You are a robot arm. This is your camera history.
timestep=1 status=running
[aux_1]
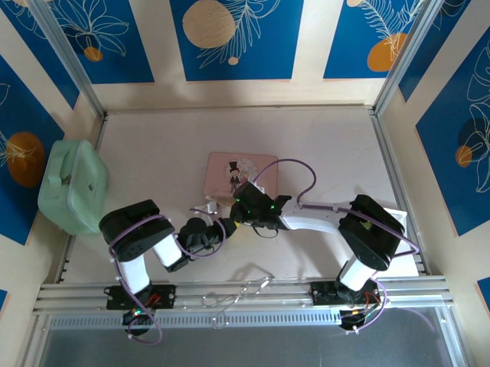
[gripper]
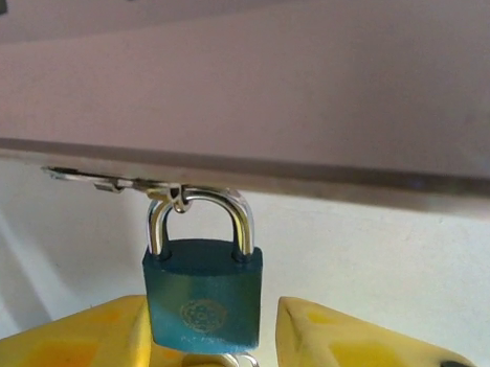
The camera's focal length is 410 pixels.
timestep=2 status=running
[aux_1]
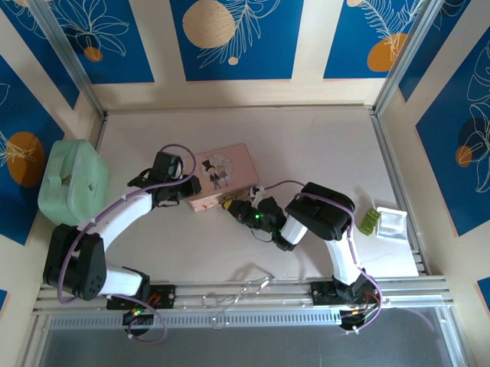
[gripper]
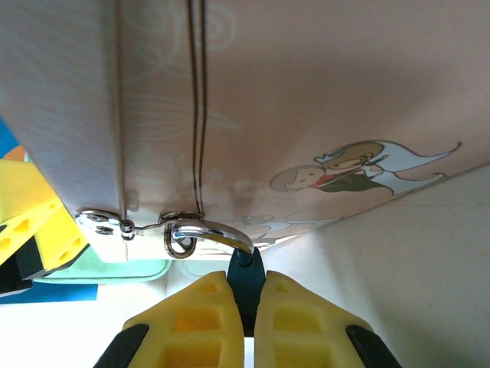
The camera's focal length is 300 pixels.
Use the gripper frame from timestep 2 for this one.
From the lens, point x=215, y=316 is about 71 mm away.
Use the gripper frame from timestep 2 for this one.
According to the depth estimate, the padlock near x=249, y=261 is 93 mm from the camera.
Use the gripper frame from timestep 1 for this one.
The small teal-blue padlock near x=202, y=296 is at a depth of 86 mm.
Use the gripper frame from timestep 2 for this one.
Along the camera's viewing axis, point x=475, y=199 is 64 mm out.
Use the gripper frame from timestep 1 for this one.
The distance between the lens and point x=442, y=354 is 70 mm.
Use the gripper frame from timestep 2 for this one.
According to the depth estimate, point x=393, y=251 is 82 mm from the camera.
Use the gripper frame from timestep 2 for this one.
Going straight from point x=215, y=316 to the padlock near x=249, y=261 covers 24 mm.
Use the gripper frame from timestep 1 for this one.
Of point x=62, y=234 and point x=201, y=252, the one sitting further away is point x=62, y=234.
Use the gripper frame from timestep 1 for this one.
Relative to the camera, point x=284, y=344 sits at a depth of 87 mm.
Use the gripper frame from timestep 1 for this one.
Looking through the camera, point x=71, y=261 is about 168 mm away.
